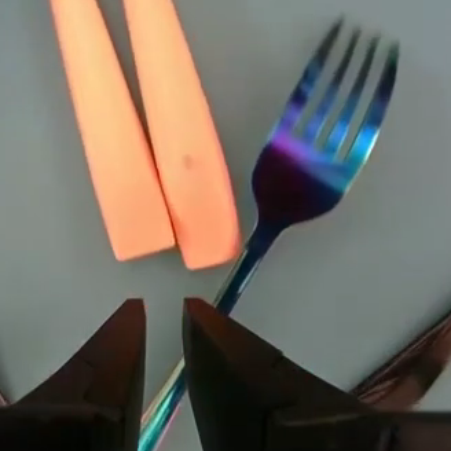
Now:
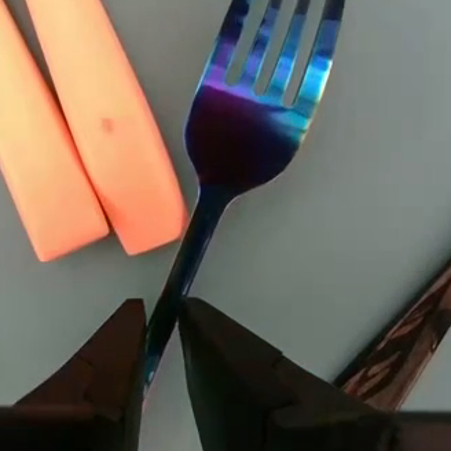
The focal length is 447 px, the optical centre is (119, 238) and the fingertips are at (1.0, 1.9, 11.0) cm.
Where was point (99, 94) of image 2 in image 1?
[184, 134]
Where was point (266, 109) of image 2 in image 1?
[320, 163]
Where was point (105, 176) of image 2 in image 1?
[179, 201]
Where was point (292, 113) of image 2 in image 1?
[341, 168]
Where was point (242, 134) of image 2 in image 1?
[298, 181]
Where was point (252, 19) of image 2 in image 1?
[316, 92]
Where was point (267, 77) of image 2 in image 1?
[324, 138]
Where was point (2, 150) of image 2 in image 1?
[94, 158]
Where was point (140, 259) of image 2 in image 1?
[196, 274]
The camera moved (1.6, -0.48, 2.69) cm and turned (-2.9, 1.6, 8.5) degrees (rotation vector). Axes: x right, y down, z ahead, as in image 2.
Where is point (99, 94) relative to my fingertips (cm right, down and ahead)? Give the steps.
Same point in image 1: (184, 134)
Lens distortion: small
Corrected for the turn = (184, 134) rotated by (2.9, -1.6, -8.5) degrees = (154, 103)
Shift in x = 154 − 99 = 55 px
Pixels from centre = 154 − 119 = 35 px
Depth = (focal length × move right − pixels from centre × move ahead) / shift = (447 × 1.6 − 35 × 2.69) / 55 = (715.2 − 94.15) / 55 = 621.05 / 55 = 11.3 cm
Right of the camera = (x − centre x) × depth / focal length = (99 − 119) × 11.3 / 447 = -0.5 cm
Down from the camera = (y − centre y) × depth / focal length = (94 − 238) × 11.3 / 447 = -3.6 cm
From the fingertips = (right, down, depth) − fingertips = (-0.5, -3.6, 11.3) − (1.0, 1.9, 11.0) = (-1.5, -5.5, 0.3) cm
Between the fingers? no
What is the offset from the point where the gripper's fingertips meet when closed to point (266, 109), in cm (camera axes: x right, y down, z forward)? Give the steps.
Same point in image 1: (320, 163)
Lens distortion: small, but there's too little parallax to triangulate reliably
Depth ≈ 9.7 cm
Right of the camera = (x − centre x) × depth / focal length = (266 − 119) × 9.7 / 447 = 3.2 cm
Down from the camera = (y − centre y) × depth / focal length = (109 − 238) × 9.7 / 447 = -2.8 cm
From the fingertips = (right, down, depth) − fingertips = (3.2, -2.8, 9.7) − (1.0, 1.9, 11.0) = (2.2, -4.7, -1.3) cm
Between the fingers? no
